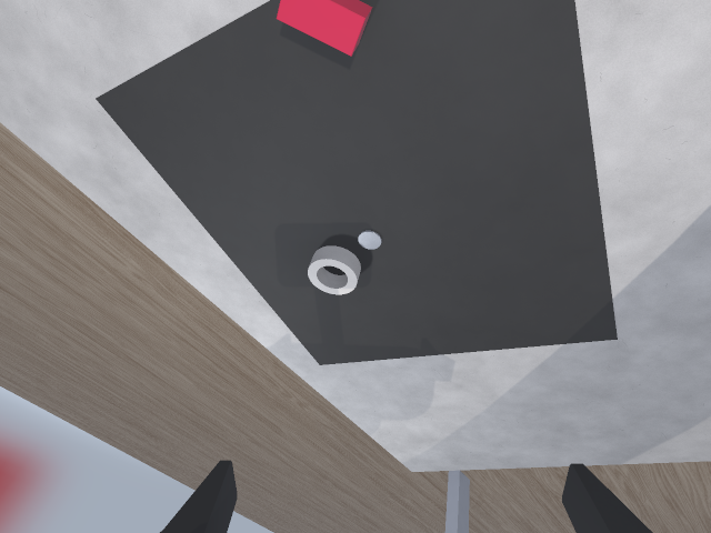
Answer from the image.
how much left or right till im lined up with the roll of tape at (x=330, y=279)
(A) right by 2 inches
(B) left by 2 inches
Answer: B
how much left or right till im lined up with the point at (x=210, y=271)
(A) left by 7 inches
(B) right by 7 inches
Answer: A
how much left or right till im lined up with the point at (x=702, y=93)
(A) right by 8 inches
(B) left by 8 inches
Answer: A
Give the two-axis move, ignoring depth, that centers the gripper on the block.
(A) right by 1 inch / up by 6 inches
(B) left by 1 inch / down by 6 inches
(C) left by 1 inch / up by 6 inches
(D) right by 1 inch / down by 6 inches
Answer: C
